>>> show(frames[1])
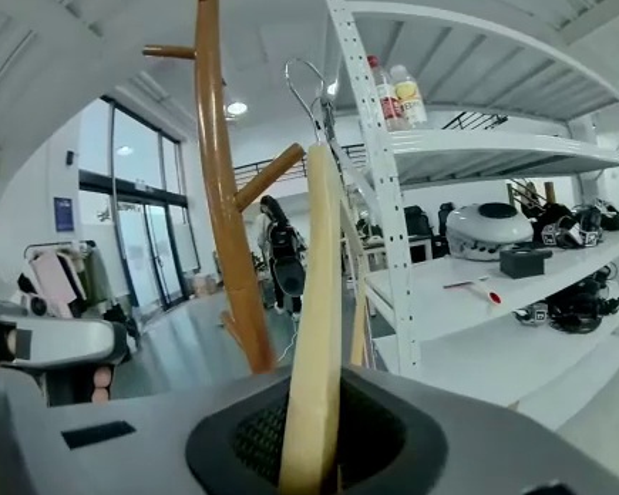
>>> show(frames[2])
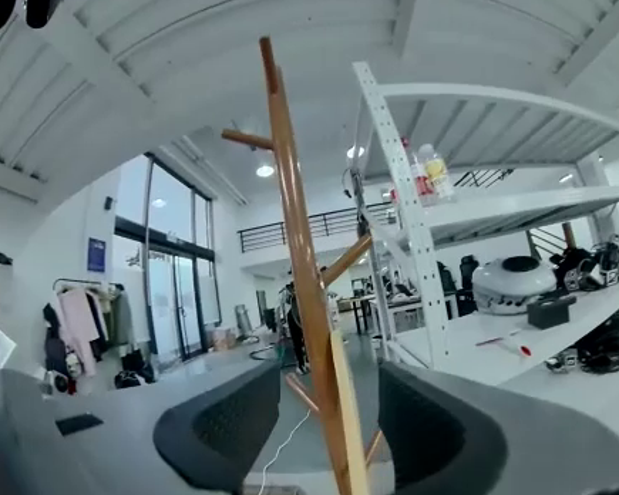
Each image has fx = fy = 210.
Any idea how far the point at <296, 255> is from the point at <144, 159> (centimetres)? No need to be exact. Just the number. 505
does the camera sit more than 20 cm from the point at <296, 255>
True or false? True.
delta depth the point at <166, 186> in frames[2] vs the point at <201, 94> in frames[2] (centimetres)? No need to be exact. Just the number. 300
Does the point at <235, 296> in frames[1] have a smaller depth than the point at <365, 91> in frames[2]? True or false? True.
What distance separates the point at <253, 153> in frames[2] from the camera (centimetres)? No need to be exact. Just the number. 492
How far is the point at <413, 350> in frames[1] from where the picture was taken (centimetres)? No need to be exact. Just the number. 44
